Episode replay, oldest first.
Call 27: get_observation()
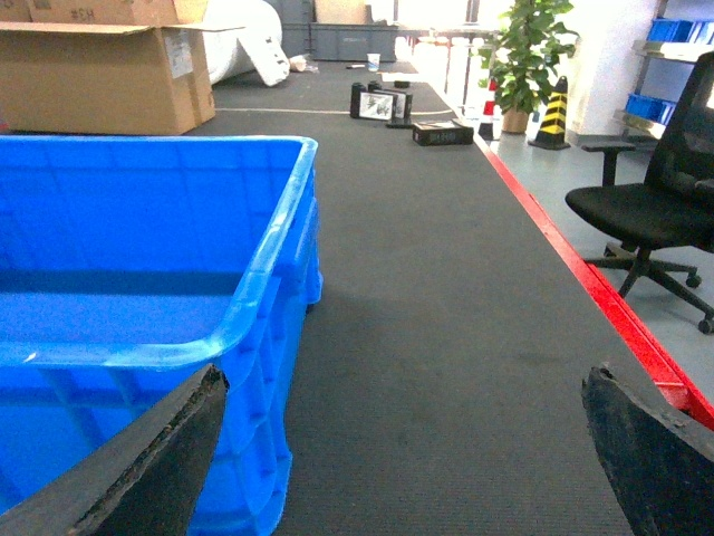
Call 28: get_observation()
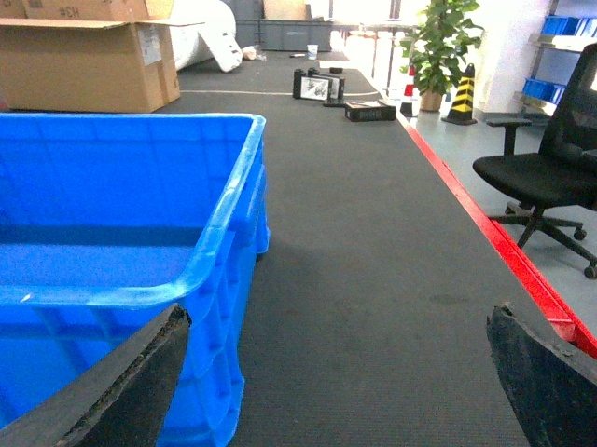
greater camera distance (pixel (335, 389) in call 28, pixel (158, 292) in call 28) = pixel (335, 389) in call 28
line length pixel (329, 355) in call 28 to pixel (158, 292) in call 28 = 221 millimetres
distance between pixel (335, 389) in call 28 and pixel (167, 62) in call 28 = 1245 millimetres
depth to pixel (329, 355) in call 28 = 364 millimetres
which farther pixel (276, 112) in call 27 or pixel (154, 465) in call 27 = pixel (276, 112) in call 27
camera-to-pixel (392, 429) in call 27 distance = 362 millimetres
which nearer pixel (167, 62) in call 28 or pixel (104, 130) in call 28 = pixel (104, 130) in call 28
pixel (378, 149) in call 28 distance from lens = 909 millimetres
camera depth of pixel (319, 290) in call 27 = 506 millimetres
